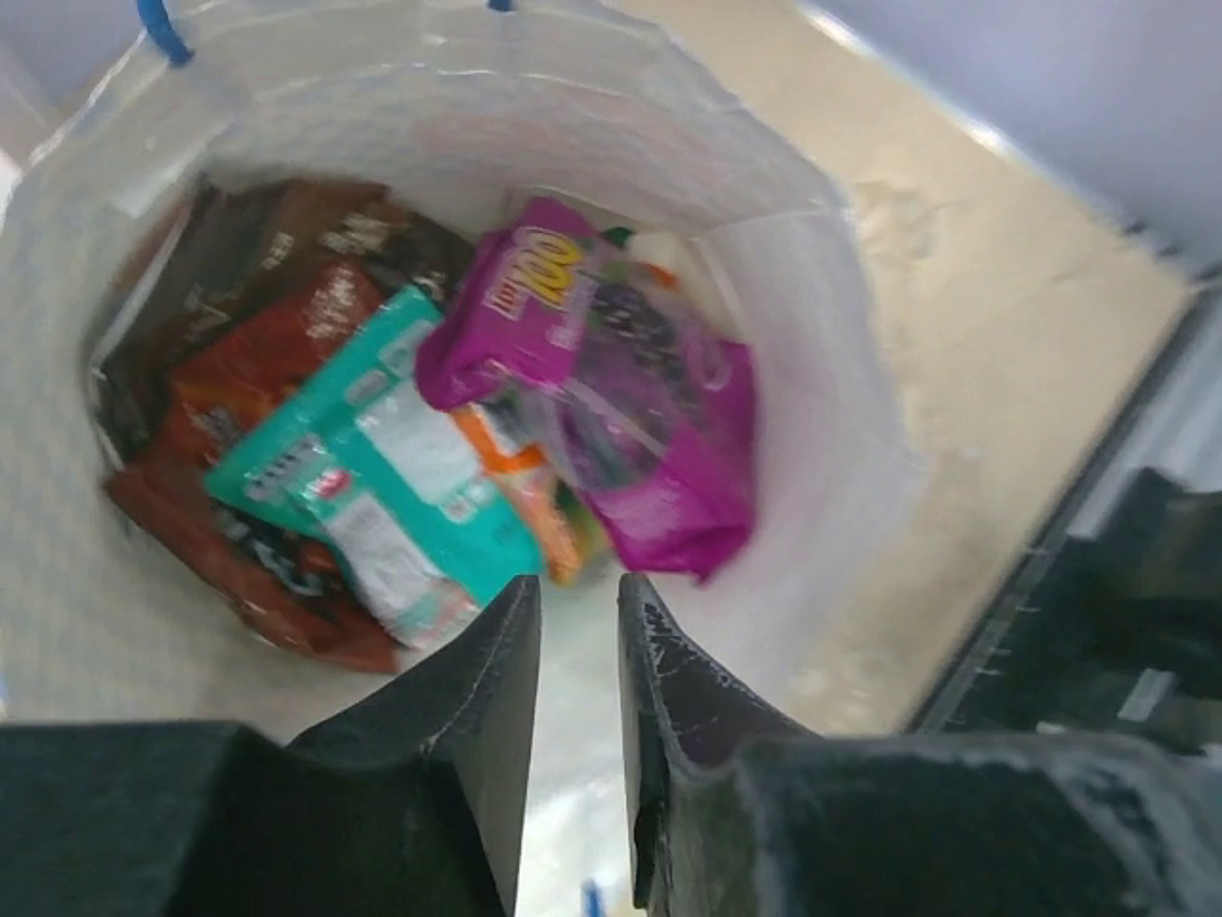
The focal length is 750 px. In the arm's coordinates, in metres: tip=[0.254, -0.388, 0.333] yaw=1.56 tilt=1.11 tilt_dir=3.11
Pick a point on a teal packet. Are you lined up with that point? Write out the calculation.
Teal packet: at (363, 469)
Going straight down, the gripper lands at: (581, 648)
Gap right in the image ≈ -0.108 m
Gap up in the image ≈ 0.082 m
Image right, in the arm's axes = (cos(yaw), sin(yaw)) = (cos(1.56), sin(1.56)) = (0.011, 1.000)
Image up, in the arm's axes = (-sin(yaw), cos(yaw)) = (-1.000, 0.011)
Move = gap right · image right + gap up · image up = -0.108 · (0.011, 1.000) + 0.082 · (-1.000, 0.011) = (-0.083, -0.107) m
Goal = tip + move = (0.254, -0.388) + (-0.083, -0.107) = (0.171, -0.495) m
Length of the move = √((-0.083)² + (-0.107)²) = 0.135 m
Lined up (within 0.02 m)? 0.135 ≥ 0.02, so no
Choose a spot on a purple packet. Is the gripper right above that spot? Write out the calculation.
Purple packet: at (634, 396)
Going straight down, the gripper lands at: (581, 648)
Gap right in the image ≈ 0.021 m
Gap up in the image ≈ 0.093 m
Image right, in the arm's axes = (cos(yaw), sin(yaw)) = (cos(1.56), sin(1.56)) = (0.011, 1.000)
Image up, in the arm's axes = (-sin(yaw), cos(yaw)) = (-1.000, 0.011)
Move = gap right · image right + gap up · image up = 0.021 · (0.011, 1.000) + 0.093 · (-1.000, 0.011) = (-0.093, 0.022) m
Goal = tip + move = (0.254, -0.388) + (-0.093, 0.022) = (0.161, -0.366) m
Length of the move = √((-0.093)² + 0.022²) = 0.096 m
Lined up (within 0.02 m)? 0.096 ≥ 0.02, so no
